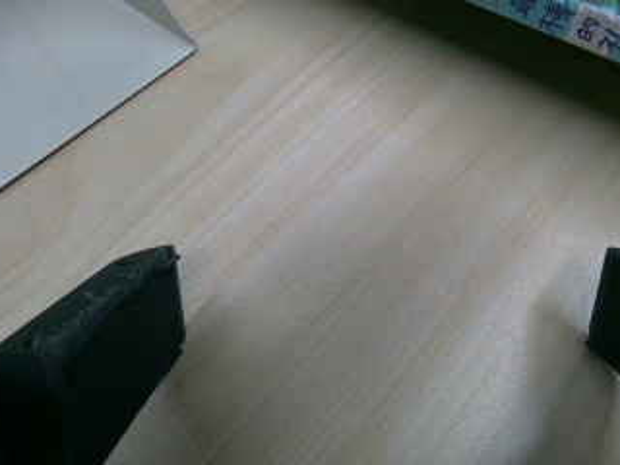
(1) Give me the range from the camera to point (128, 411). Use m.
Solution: approximately 0.069 meters
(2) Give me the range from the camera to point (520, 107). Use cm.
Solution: approximately 12.2 centimeters
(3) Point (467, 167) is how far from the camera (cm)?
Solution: approximately 11.4 centimeters
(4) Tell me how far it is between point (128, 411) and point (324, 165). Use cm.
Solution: approximately 7.6 centimeters
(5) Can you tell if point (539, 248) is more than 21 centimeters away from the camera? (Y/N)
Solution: N
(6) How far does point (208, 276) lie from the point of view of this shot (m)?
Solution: approximately 0.106 meters
